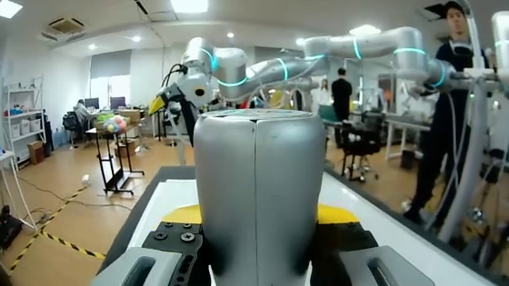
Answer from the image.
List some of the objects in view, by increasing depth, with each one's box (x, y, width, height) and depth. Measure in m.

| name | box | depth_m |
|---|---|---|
| black wheeled stand | [88, 129, 57, 66] | 1.799 |
| cardboard box | [118, 110, 22, 13] | 2.146 |
| black office chair | [342, 111, 42, 71] | 2.229 |
| green chair | [318, 105, 21, 18] | 2.556 |
| white desk | [385, 114, 45, 47] | 2.576 |
| cardboard box | [114, 139, 24, 19] | 2.991 |
| computer monitor | [110, 97, 16, 13] | 4.021 |

